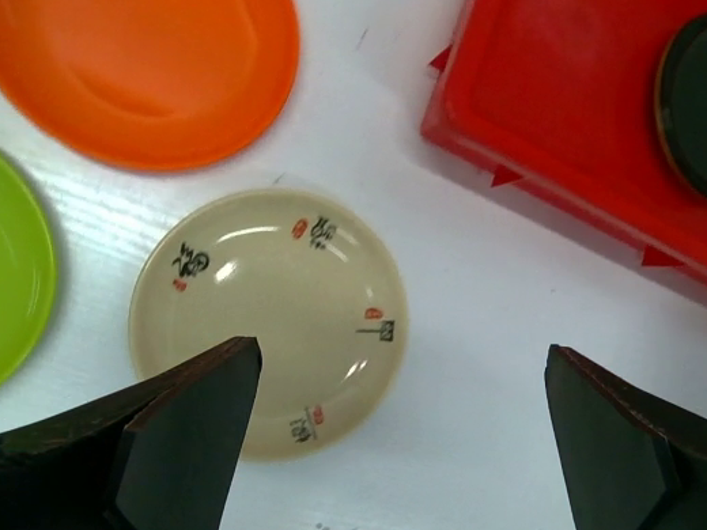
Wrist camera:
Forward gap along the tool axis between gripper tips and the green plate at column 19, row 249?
about 9cm
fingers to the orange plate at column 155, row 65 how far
about 22cm
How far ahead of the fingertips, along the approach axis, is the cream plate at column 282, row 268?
about 12cm
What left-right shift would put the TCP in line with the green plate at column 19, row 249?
18cm to the left
